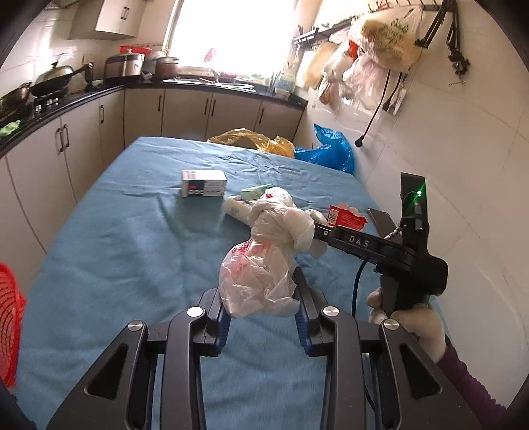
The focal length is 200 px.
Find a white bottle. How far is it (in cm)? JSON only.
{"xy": [236, 210], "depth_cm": 31.2}
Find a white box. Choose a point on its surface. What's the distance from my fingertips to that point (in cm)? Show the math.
Where the fingertips would meet: pixel (262, 273), depth ~ 13.1 cm
White box: pixel (203, 184), depth ~ 33.0 cm
Ahead = object depth - fingertip depth = 33.0 - 13.1 = 19.9 cm
Right of the fingertips ~ -10.0 cm
Down from the fingertips ~ -9.6 cm
Total distance = sqrt(ahead**2 + right**2 + down**2) = sqrt(19.9**2 + (-10.0)**2 + (-9.6)**2) = 24.3 cm
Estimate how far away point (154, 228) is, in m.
0.263
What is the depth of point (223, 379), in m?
0.148
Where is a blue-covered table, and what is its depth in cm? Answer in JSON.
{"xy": [116, 248], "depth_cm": 21.5}
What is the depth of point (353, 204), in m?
0.490
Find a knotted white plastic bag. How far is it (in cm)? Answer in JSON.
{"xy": [261, 265], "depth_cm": 9.6}
